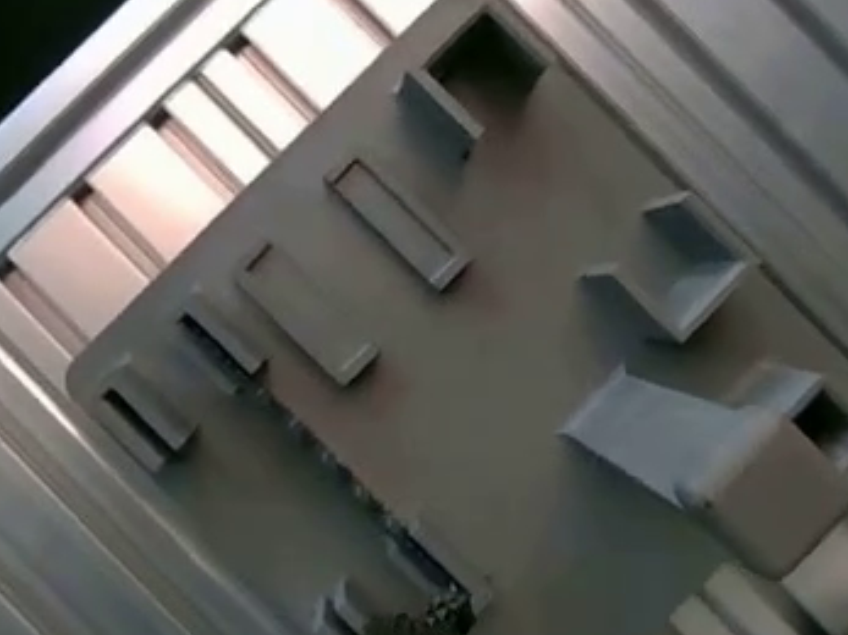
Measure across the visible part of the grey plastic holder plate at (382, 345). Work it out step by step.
Real size ≈ 21.5 cm
Edge pixels: (262, 178), (674, 605)
Apparent size = √((674 − 262)² + (605 − 178)²) = 593 px
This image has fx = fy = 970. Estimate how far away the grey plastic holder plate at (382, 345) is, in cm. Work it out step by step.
Distance = focal length × real size / apparent size = 970 × 21.5 / 593 = 35.2 cm
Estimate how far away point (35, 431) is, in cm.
35.4
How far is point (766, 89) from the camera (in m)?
0.358
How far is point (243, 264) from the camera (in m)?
0.338
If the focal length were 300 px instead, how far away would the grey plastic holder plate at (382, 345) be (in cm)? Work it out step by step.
Distance = focal length × real size / apparent size = 300 × 21.5 / 593 = 10.9 cm
